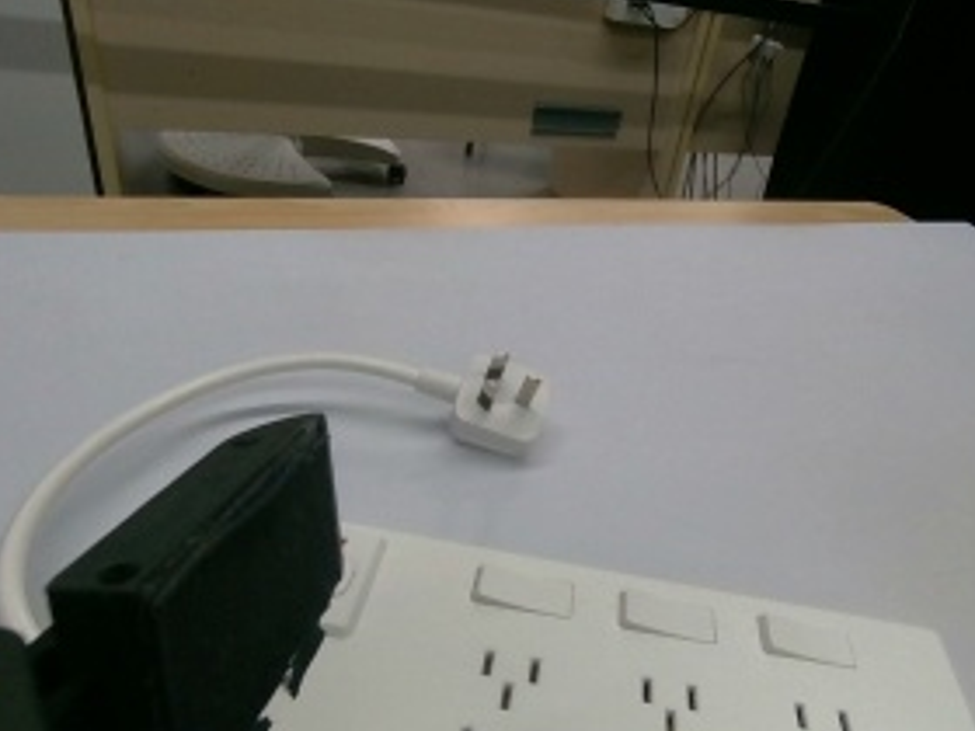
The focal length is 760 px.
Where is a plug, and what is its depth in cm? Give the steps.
Position in the image: (499, 405)
Edges: (486, 448), (515, 363)
Apparent size = sqrt((515 - 486)**2 + (448 - 363)**2) = 90 px
True size ~ 3.8 cm
Distance = focal length * true size / apparent size = 760 * 3.8 / 90 = 32.1 cm
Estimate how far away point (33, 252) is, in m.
0.373
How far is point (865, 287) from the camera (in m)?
0.548
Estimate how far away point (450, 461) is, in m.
0.307
